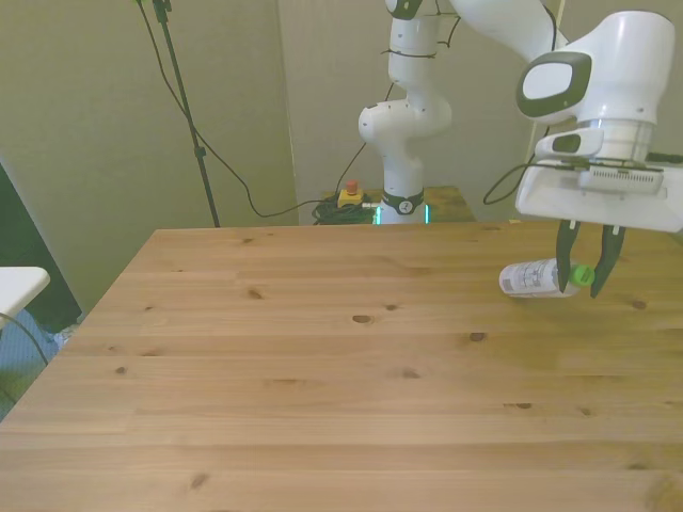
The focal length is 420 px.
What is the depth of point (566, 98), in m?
0.53
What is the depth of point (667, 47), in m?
0.48
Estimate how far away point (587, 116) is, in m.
0.53
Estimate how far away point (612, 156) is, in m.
0.51
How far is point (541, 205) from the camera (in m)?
0.56
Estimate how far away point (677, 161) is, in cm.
51.9
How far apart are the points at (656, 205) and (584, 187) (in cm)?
8.5
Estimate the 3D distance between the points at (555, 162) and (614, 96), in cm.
9.5
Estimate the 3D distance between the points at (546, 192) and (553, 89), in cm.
13.4
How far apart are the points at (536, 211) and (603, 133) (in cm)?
11.8
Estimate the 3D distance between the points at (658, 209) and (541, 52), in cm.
32.4
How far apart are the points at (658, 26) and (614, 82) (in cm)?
7.0
